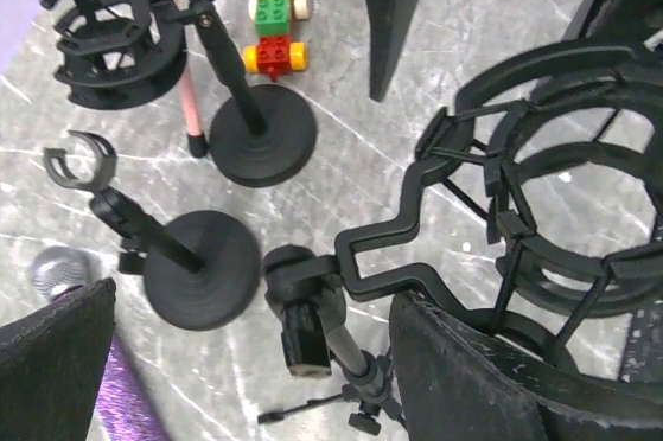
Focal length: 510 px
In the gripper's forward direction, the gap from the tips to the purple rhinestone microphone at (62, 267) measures 19.5 cm.
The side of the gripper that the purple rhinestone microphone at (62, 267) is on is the left.
